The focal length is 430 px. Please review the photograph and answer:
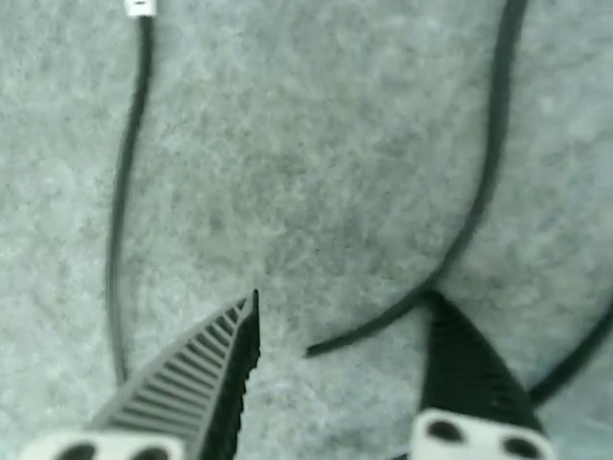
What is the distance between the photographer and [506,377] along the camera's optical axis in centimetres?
9.0

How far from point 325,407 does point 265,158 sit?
7.8 centimetres

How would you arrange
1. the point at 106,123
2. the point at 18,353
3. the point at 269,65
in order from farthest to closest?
the point at 18,353, the point at 106,123, the point at 269,65

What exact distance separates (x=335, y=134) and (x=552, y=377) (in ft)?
0.281

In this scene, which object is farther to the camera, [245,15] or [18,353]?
[18,353]

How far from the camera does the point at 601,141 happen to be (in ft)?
0.336

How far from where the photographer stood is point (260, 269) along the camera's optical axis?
13.5 centimetres

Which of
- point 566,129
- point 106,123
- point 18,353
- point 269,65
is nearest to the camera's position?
point 566,129

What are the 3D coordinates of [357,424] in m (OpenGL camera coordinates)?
(0.016, -0.058, -0.130)

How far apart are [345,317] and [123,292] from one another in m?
0.081

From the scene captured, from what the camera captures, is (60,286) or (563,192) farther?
(60,286)

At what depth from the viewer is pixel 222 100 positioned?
0.133 meters

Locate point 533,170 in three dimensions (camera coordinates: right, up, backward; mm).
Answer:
(57, 15, -108)

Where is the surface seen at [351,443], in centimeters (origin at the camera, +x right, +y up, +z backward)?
(1.4, -6.5, -13.2)

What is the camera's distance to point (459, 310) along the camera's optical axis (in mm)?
117

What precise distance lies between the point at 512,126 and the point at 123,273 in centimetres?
13.1

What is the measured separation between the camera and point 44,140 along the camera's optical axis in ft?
0.517

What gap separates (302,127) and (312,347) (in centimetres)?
6.6

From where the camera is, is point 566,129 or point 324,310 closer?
point 566,129

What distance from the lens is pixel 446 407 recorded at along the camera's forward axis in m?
0.082

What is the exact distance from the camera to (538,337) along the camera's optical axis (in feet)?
0.366

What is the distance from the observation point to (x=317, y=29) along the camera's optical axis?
0.399ft

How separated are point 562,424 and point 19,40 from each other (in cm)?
21.3
